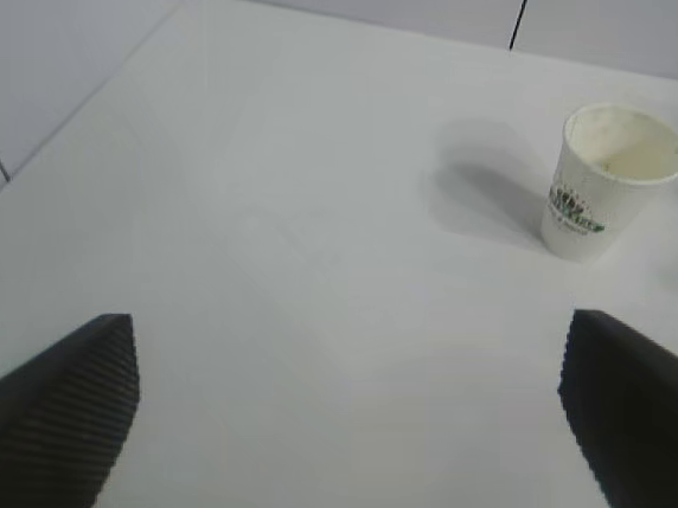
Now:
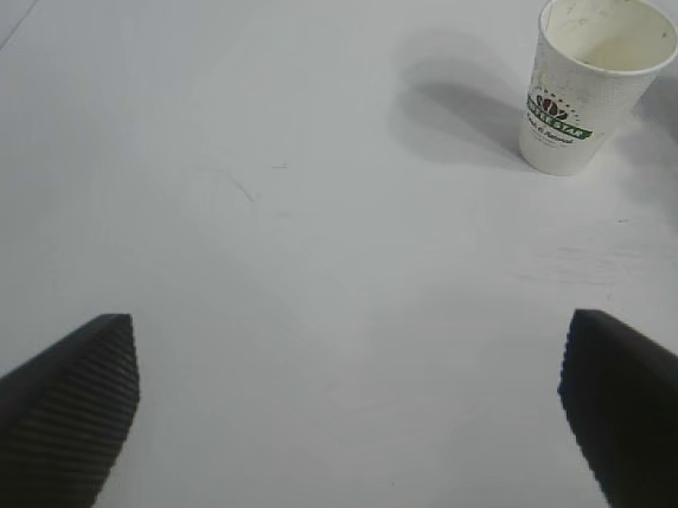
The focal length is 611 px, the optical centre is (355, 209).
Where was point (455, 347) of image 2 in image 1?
[459, 405]
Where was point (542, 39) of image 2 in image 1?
[564, 142]
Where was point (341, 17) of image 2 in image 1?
[393, 97]
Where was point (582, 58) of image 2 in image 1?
[599, 163]
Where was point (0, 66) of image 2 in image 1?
[94, 107]
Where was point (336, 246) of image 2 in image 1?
[363, 300]
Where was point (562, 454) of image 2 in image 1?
out of view
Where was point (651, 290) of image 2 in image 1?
hidden
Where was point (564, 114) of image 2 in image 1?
[580, 209]
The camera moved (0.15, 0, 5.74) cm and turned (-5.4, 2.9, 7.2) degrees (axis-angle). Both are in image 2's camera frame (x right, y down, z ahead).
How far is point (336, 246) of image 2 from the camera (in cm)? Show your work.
In image 1: (363, 300)
Lens distortion: small
Corrected for the turn = (363, 300) rotated by (5.4, -2.9, -7.2) degrees = (340, 242)
Shift in x = 340 − 336 = 4 px, too small to triangulate
Depth ≈ 44.0 cm
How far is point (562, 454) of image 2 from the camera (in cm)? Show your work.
In image 1: out of view, so can't triangulate
Depth ≈ 35.7 cm
